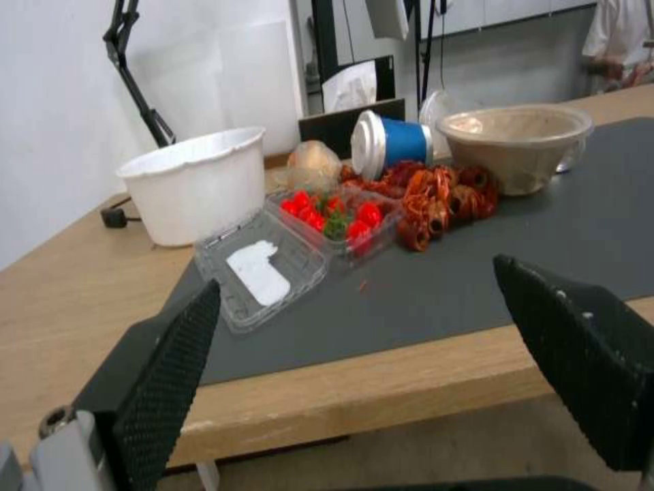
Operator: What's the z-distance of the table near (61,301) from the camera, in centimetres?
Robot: 39.6 cm
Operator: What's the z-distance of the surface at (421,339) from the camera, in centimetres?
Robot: 24.5 cm
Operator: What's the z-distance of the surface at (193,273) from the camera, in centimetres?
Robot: 39.0 cm
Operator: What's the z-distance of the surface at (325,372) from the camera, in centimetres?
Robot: 23.5 cm
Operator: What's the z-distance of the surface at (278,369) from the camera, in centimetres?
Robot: 24.4 cm
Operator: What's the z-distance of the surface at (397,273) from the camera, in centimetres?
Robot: 31.8 cm
